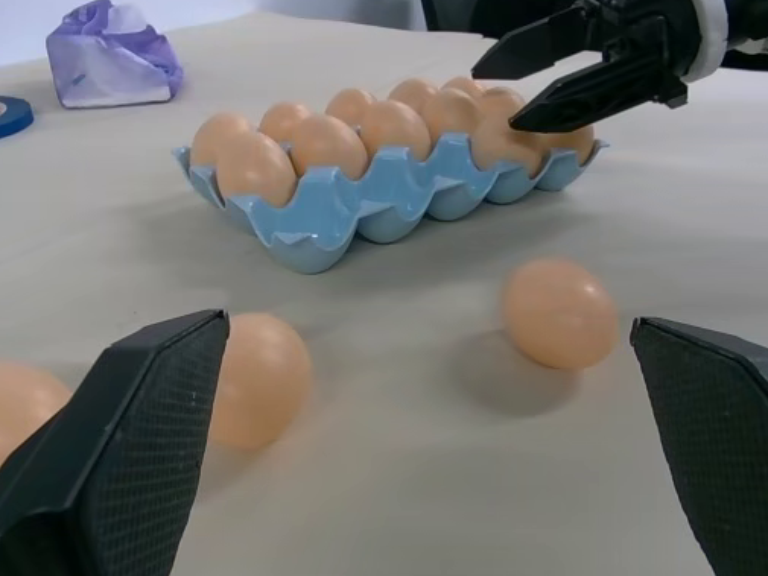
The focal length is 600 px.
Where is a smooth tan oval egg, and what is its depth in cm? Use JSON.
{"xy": [391, 125], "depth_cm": 33.4}
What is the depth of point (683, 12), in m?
0.298
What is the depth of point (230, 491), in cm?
17.9
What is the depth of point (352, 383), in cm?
22.2
